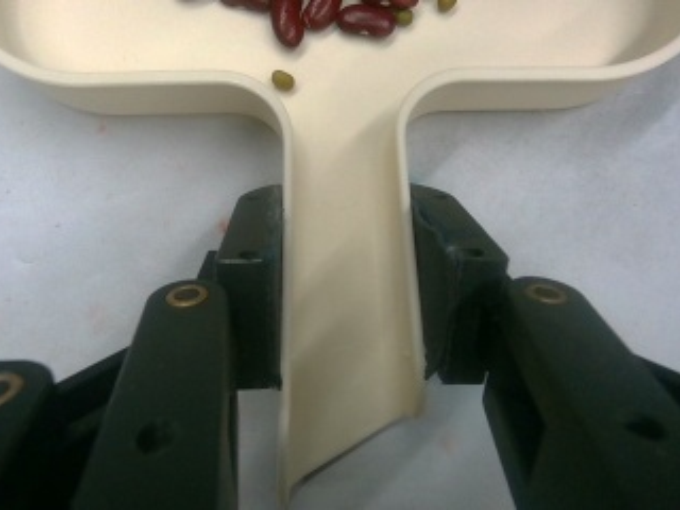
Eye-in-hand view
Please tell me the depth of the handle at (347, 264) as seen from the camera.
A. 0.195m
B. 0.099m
B. 0.099m
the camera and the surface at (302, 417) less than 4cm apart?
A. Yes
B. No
B. No
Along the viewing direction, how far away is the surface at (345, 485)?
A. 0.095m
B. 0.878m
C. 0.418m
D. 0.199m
A. 0.095m
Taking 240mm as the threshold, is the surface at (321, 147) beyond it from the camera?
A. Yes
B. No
B. No
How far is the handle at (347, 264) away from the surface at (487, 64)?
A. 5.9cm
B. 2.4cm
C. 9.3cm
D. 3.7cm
A. 5.9cm
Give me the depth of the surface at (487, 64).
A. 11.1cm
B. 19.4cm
A. 11.1cm
